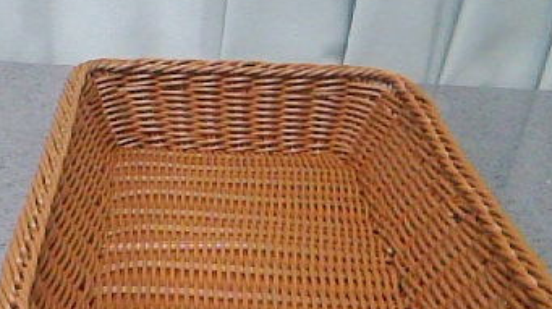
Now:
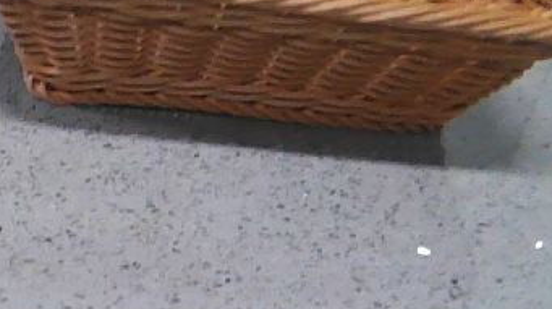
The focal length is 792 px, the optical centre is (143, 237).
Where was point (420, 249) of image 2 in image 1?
out of view
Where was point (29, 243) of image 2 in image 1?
out of view
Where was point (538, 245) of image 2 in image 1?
out of view
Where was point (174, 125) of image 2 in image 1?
out of view
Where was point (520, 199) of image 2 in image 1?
out of view
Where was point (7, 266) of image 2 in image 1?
out of view
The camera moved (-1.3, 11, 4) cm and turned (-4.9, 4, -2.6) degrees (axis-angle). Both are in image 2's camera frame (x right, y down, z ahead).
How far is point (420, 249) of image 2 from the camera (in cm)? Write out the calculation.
Same point in image 1: out of view, so can't triangulate
Depth ≈ 26.4 cm
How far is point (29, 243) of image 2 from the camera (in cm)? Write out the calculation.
Same point in image 1: out of view, so can't triangulate
Depth ≈ 24.1 cm
